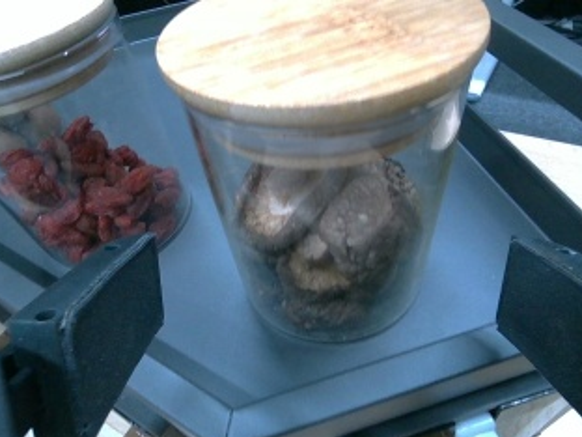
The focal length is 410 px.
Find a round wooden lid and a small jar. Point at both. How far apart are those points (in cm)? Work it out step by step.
Round wooden lid: pixel (299, 62), depth ≈ 7.2 cm
Small jar: pixel (23, 98), depth ≈ 10.6 cm
Gap in the image plane ≈ 7.3 cm
Depth gap = 10.6 - 7.2 = 3.4 cm
Distance = √(gap in the image plane² + depth gap²) = √(7.3² + 3.4²) = 8.1 cm
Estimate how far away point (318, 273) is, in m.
0.105
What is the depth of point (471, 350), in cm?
10.4
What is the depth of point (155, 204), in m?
0.153
